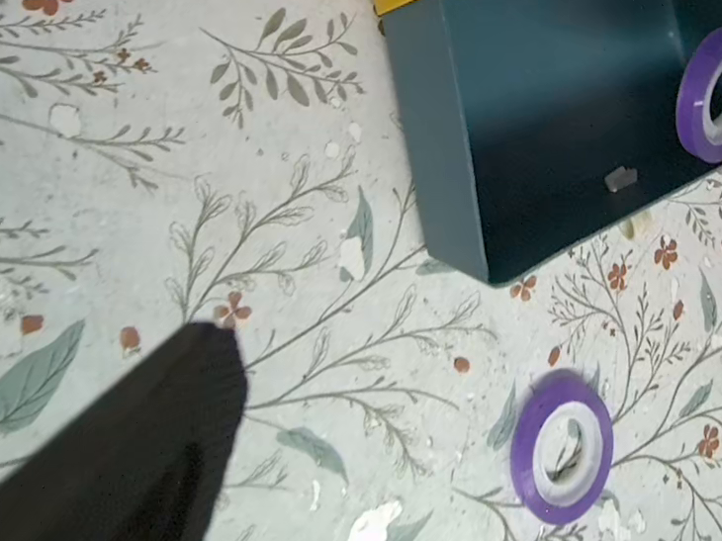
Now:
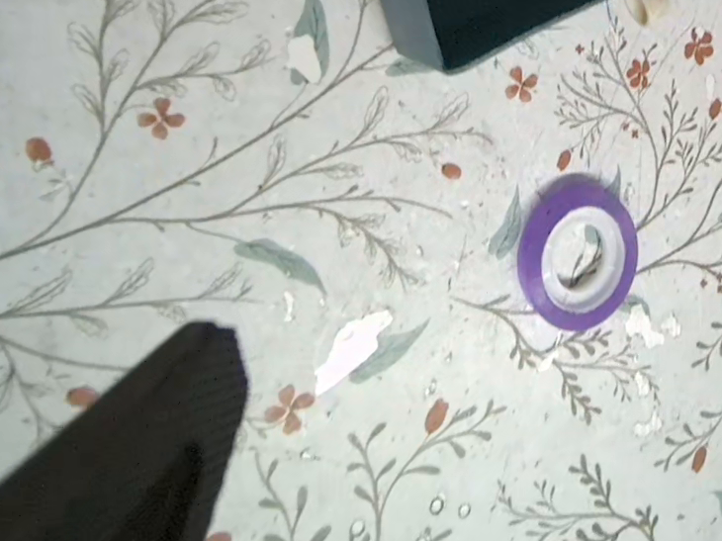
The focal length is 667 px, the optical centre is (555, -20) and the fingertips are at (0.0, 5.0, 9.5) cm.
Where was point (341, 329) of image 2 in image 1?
[358, 519]
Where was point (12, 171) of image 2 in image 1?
[105, 358]
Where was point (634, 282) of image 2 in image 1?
[609, 476]
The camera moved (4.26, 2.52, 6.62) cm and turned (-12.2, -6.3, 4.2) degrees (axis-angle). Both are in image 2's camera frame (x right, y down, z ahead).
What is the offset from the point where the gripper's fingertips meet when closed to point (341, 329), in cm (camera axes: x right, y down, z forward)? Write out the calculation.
Match in image 1: (358, 519)
Lens distortion: small
Corrected for the turn = (358, 519) rotated by (12.2, 6.3, -4.2) degrees = (485, 316)
Shift in x = 485 - 341 = 144 px
Pixels from centre = 485 - 555 = -70 px
Depth = (focal length * move right - pixels from centre * move ahead) / shift = (667 * 4.26 - (-70) * 6.62) / 144 = (2841.42 - (-463.4)) / 144 = 3304.82 / 144 = 23.0 cm
Right of the camera: about -7.3 cm
Down from the camera: about 11.3 cm
From the fingertips = (right, down, depth) - fingertips = (-7.3, 11.3, 23.0) - (0.0, 5.0, 9.5) = (-7.3, 6.3, 13.5) cm
Would closing now pinch that exact spot? no
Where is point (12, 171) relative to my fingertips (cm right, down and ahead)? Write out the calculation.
Match in image 1: (105, 358)
Lens distortion: small
Corrected for the turn = (105, 358) rotated by (12.2, 6.3, -4.2) degrees = (258, 196)
Shift in x = 258 - 12 = 246 px
Pixels from centre = 258 - 555 = -297 px
Depth = (focal length * move right - pixels from centre * move ahead) / shift = (667 * 4.26 - (-297) * 6.62) / 246 = (2841.42 - (-1966.14)) / 246 = 4807.56 / 246 = 19.5 cm
Right of the camera: about -15.9 cm
Down from the camera: about 5.3 cm
From the fingertips = (right, down, depth) - fingertips = (-15.9, 5.3, 19.5) - (0.0, 5.0, 9.5) = (-15.9, 0.3, 10.0) cm
Would closing now pinch that exact spot? no
